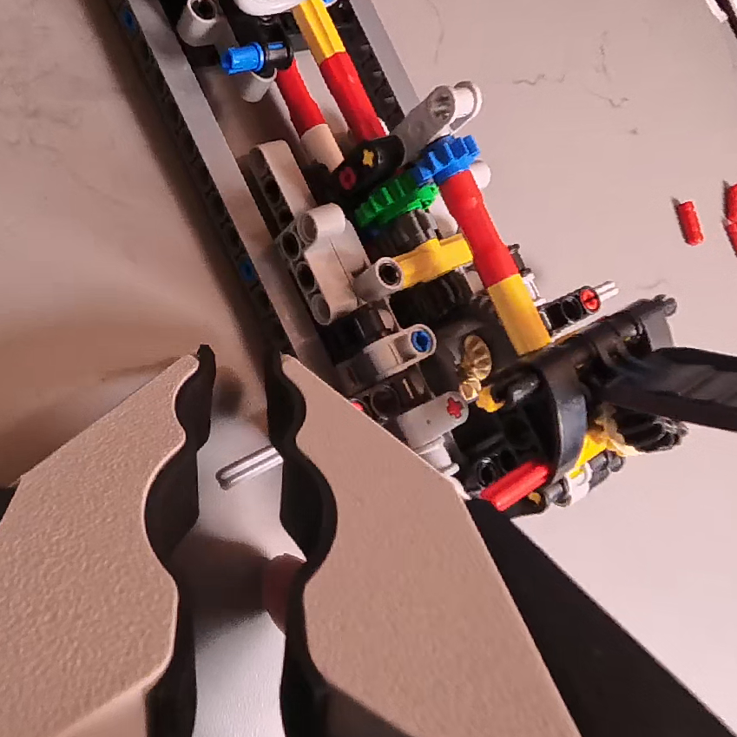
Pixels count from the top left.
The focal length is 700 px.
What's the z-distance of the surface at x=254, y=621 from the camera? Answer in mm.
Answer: 144 mm
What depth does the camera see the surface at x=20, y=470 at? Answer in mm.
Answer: 126 mm
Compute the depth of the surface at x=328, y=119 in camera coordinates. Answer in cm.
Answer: 19 cm
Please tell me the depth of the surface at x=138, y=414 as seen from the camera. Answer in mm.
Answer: 106 mm
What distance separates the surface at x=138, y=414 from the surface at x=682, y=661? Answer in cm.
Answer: 18 cm
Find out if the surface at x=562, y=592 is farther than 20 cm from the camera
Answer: no
